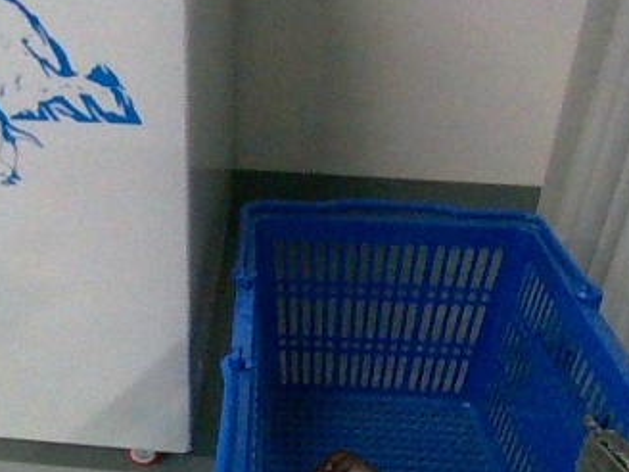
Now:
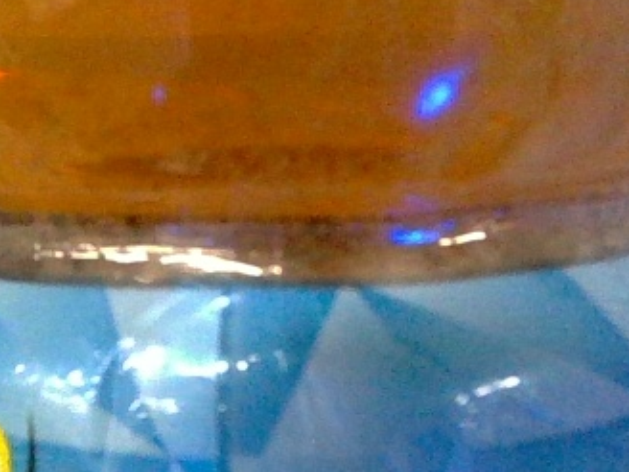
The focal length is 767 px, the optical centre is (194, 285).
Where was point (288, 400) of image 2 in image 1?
out of view
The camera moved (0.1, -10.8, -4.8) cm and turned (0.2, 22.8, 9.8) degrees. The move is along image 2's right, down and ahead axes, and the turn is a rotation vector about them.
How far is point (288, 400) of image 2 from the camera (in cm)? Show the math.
Same point in image 1: out of view, so can't triangulate
Estimated depth ≈ 9.8 cm
